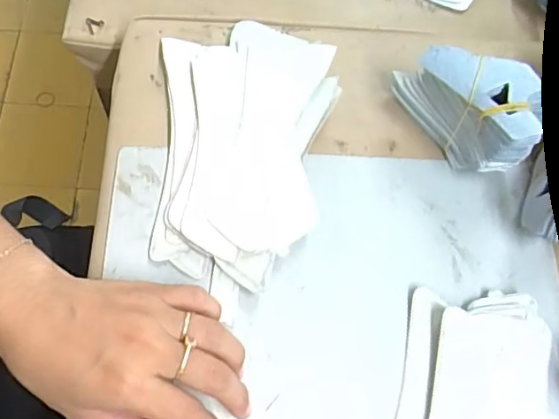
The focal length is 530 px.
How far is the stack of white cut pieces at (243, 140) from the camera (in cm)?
37.5
